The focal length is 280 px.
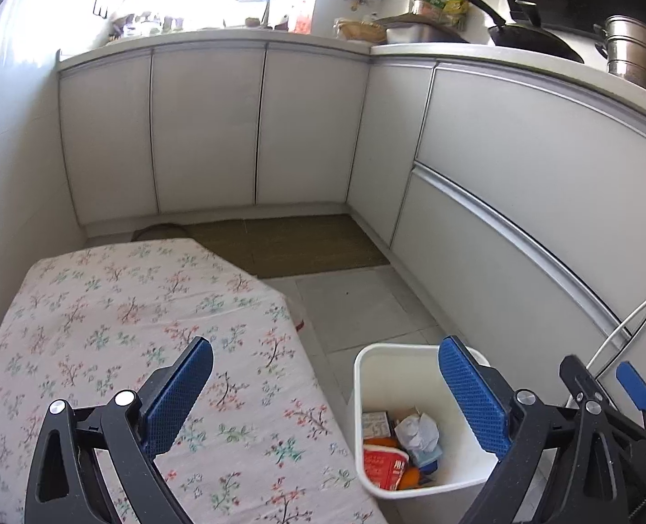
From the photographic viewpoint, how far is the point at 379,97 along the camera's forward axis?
86.8 centimetres

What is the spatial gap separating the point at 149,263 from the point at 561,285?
77.3 cm

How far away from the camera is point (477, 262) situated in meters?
0.589

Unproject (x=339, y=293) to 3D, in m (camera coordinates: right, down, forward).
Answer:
(0.051, 0.099, 0.868)

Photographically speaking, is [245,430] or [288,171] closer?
[245,430]

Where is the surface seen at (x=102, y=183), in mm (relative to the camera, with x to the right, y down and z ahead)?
(-848, -303, 793)

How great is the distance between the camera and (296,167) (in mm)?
1063

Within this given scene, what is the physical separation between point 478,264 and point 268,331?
0.495m

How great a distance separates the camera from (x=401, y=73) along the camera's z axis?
2.388 ft

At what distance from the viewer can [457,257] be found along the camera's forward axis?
0.652 metres

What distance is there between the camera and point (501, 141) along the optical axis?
47.0cm

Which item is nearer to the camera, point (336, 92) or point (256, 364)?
point (256, 364)

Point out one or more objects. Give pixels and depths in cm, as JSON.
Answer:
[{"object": "white cabinets", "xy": [204, 125], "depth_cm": 83.9}, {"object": "brown mat", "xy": [291, 246], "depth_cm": 104.4}, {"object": "bench", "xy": [100, 310], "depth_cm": 34.5}]

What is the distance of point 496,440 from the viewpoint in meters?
0.056

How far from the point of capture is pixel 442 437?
1.376ft

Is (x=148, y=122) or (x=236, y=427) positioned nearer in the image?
(x=236, y=427)

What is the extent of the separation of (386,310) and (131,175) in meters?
1.030

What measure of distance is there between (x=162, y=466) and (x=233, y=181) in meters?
0.982
